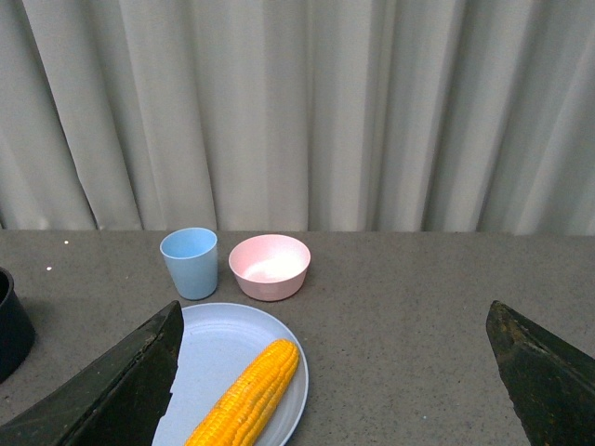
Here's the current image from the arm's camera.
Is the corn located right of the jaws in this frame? no
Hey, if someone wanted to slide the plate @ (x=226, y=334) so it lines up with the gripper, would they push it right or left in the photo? right
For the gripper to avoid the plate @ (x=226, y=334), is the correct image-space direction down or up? up
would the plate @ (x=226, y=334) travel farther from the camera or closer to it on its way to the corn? closer
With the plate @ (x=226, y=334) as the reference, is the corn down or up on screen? down
